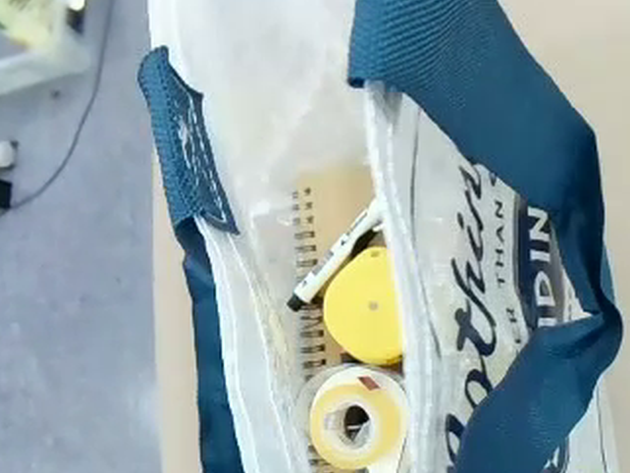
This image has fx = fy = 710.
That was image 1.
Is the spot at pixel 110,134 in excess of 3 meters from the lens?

nope

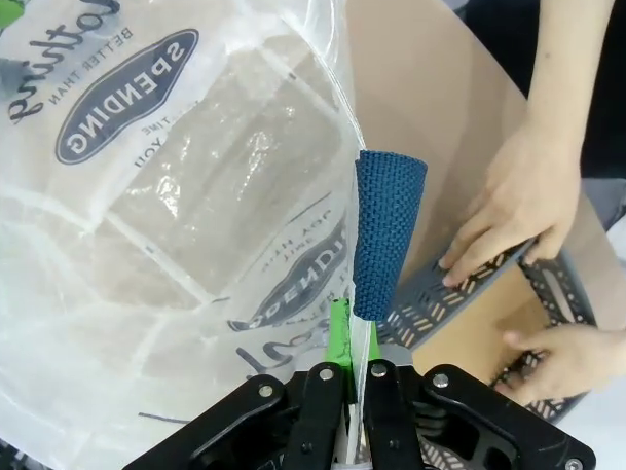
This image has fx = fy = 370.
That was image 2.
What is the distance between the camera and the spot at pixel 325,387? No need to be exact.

0.1 meters

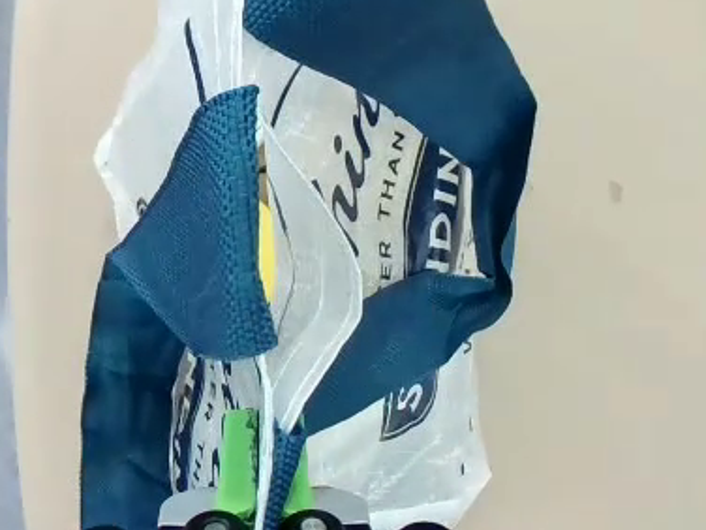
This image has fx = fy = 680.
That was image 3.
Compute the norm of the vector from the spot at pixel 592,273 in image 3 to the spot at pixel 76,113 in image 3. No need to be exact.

0.3 meters

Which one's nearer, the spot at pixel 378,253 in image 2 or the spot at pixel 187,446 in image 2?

the spot at pixel 187,446 in image 2

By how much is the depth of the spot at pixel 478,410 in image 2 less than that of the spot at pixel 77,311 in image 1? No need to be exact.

1.6 meters

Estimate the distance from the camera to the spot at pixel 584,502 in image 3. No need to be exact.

0.4 meters

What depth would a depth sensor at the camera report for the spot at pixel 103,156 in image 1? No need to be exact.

1.7 meters

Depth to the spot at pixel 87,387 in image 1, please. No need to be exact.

1.6 meters

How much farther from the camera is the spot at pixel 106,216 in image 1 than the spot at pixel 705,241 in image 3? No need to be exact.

1.3 meters

